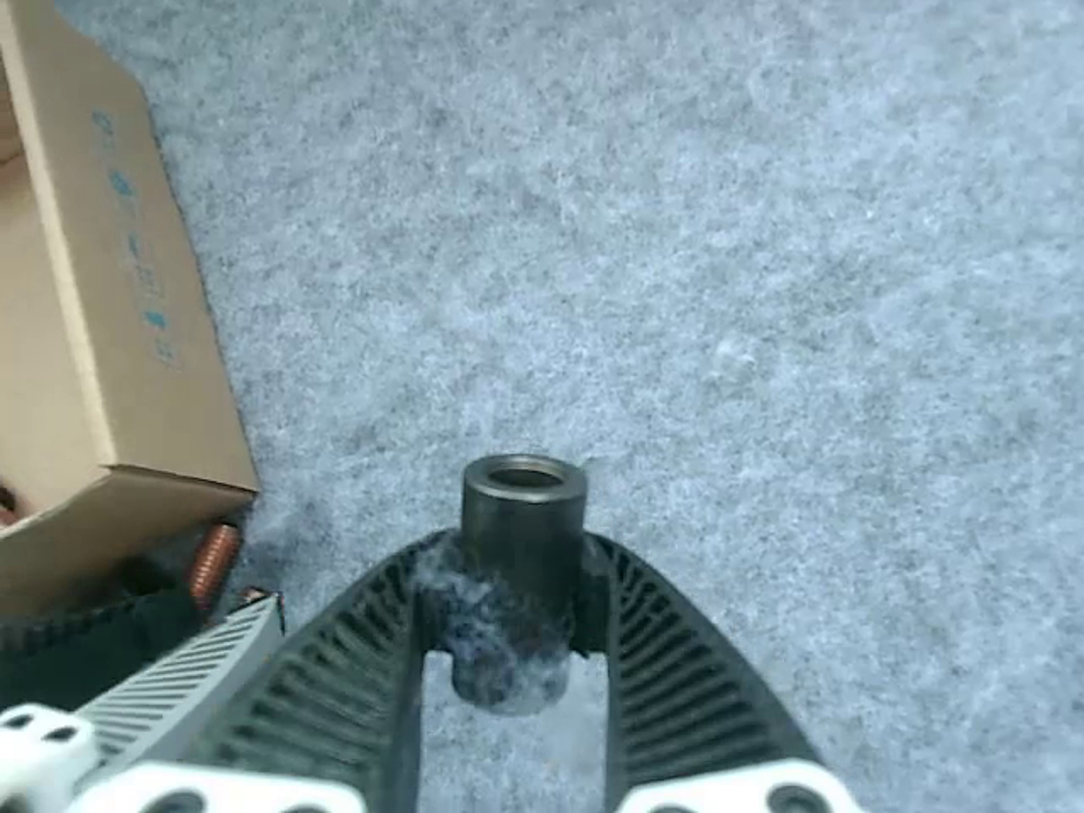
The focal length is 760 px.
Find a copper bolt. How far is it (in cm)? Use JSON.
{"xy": [221, 546], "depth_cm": 20.1}
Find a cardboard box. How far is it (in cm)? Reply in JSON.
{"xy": [122, 439], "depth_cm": 16.4}
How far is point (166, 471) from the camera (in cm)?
17.3
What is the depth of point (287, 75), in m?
0.24
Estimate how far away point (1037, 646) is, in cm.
15.5
